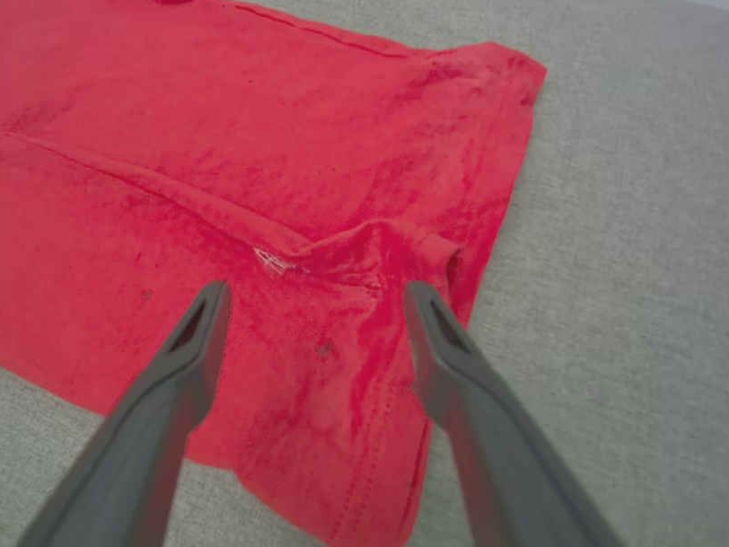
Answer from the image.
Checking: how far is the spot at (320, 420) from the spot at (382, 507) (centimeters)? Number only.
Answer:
3
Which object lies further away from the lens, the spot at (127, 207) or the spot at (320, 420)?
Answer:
spot at (127, 207)
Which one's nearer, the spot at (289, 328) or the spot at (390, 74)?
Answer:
spot at (289, 328)
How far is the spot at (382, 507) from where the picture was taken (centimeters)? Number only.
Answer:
14
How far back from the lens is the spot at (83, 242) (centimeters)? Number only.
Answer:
18
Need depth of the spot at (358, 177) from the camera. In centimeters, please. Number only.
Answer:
20
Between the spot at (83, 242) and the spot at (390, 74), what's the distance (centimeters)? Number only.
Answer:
17
